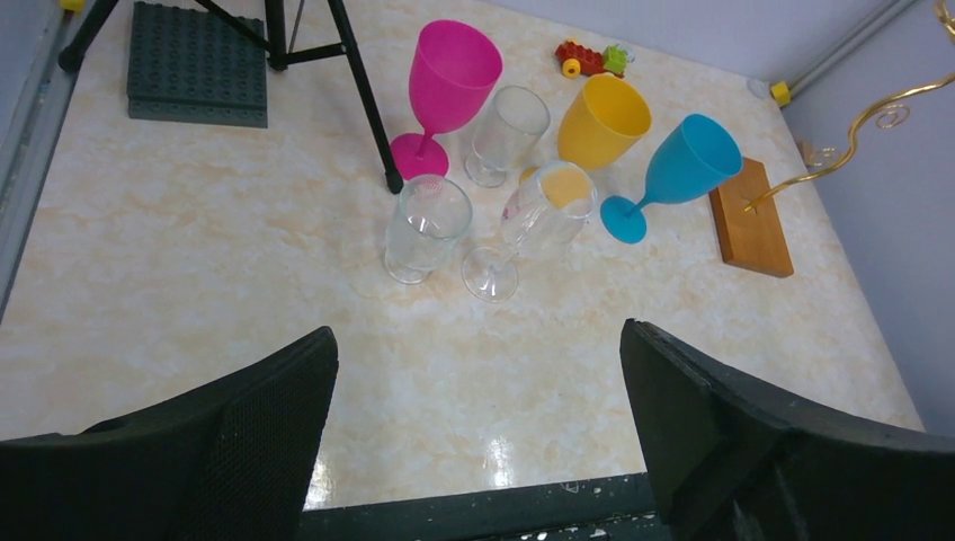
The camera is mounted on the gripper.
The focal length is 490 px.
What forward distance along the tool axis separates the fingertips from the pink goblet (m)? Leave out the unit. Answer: 0.389
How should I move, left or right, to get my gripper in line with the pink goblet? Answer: left
